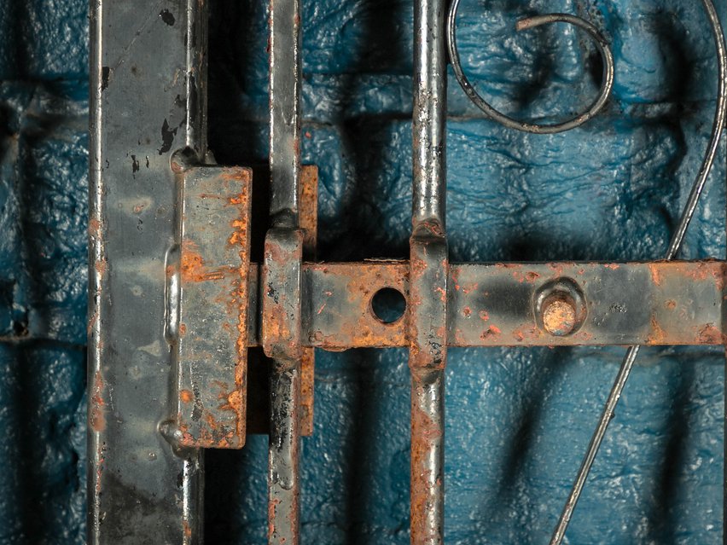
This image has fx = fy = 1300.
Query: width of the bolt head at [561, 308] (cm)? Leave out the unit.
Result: 1.8
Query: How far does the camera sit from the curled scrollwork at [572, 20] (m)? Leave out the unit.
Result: 0.464
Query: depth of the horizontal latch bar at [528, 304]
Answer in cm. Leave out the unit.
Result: 45.2
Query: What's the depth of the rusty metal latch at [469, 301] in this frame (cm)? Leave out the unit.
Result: 45.1
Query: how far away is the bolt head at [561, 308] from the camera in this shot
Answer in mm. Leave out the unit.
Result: 447
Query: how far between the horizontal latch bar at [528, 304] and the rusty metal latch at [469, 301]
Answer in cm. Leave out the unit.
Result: 2.1
